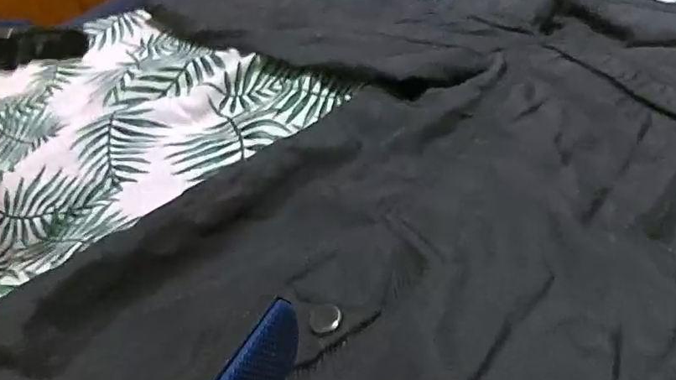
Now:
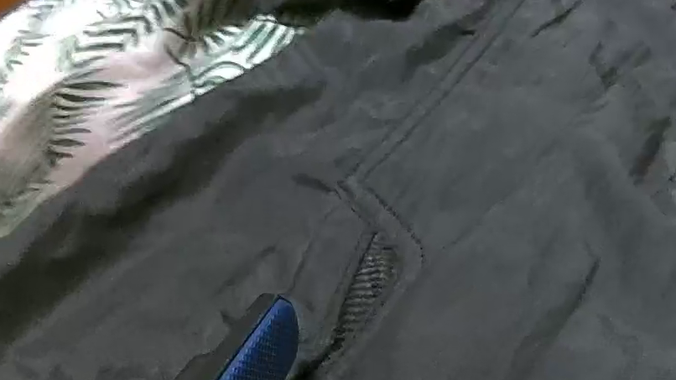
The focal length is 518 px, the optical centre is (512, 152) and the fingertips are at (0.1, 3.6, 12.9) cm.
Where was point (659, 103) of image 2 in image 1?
[603, 175]
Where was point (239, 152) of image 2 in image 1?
[300, 191]
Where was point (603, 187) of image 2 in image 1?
[559, 230]
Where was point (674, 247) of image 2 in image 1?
[608, 271]
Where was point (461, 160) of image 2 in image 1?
[464, 206]
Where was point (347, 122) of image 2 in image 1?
[381, 177]
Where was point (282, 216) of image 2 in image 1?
[323, 238]
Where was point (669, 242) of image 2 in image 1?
[604, 267]
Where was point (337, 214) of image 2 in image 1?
[366, 237]
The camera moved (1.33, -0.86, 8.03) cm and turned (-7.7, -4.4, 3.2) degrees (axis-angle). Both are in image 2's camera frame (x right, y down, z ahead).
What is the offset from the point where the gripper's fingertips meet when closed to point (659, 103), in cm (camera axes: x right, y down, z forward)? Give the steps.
In image 1: (603, 175)
Lens distortion: too large to triangulate
Depth by eye ~ 19.0 cm
Right of the camera ~ 5.6 cm
Down from the camera ~ -1.9 cm
From the fingertips = (right, down, depth) - fingertips = (5.6, -1.9, 19.0) - (0.1, 3.6, 12.9) = (5.5, -5.5, 6.1) cm
Would closing now pinch that exact spot? no
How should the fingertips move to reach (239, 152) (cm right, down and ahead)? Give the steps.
In image 1: (300, 191)
Lens distortion: too large to triangulate
Depth by eye ~ 17.6 cm
Right of the camera ~ -10.3 cm
Down from the camera ~ 0.0 cm
From the fingertips = (right, down, depth) - fingertips = (-10.3, 0.0, 17.6) - (0.1, 3.6, 12.9) = (-10.4, -3.6, 4.7) cm
Would closing now pinch that exact spot? no
